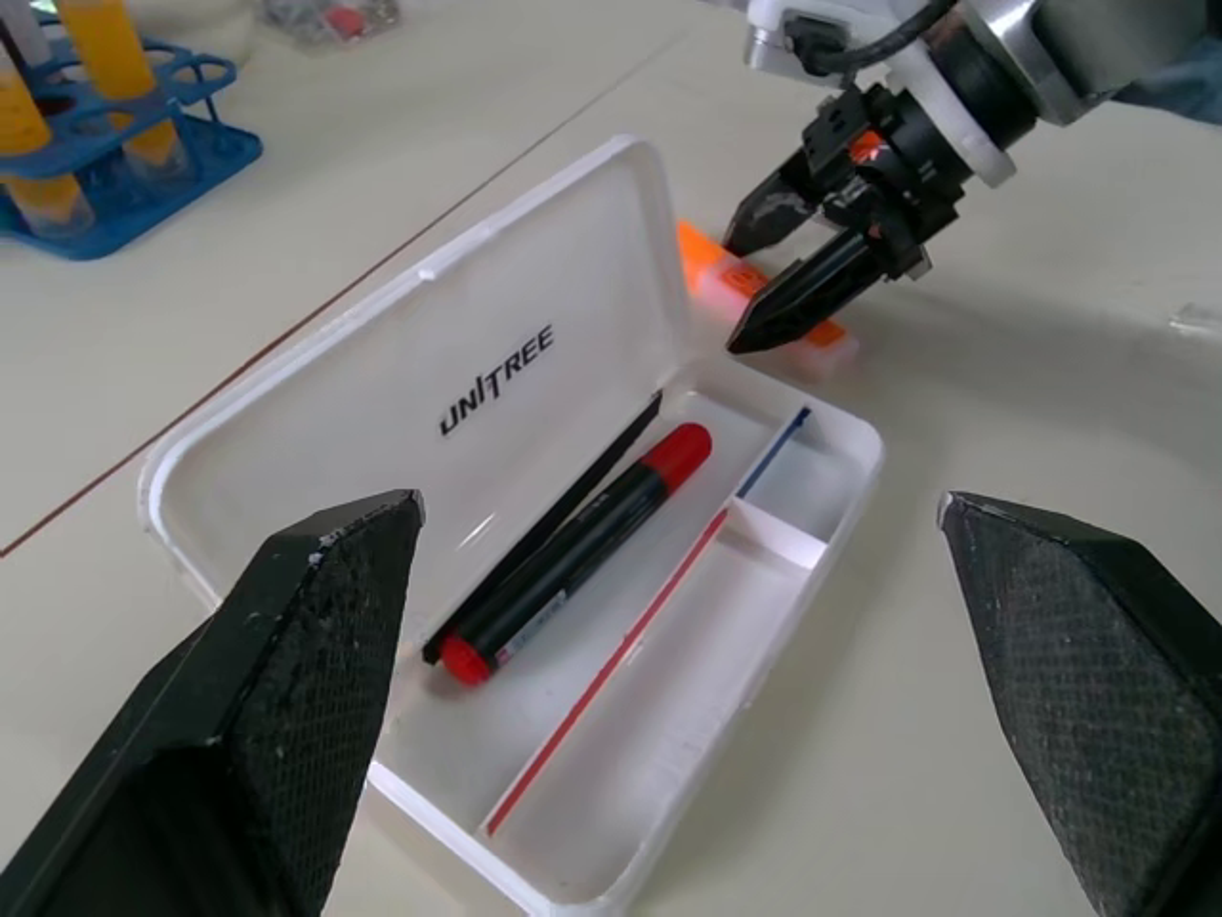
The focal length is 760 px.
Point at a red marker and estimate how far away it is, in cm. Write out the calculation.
Location: (537, 591)
Endpoints: (558, 531), (597, 571)
Span in the image = sqrt((597 - 558)^2 + (571 - 531)^2) = 56 px
Physical span ≈ 1.8 cm
Distance = focal length * physical span / span in the image = 760 * 1.8 / 56 = 24.4 cm
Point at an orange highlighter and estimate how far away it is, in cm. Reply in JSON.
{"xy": [722, 285], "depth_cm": 34.0}
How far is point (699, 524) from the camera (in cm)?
27.2
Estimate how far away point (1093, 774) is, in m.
0.071
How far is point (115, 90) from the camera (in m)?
0.371
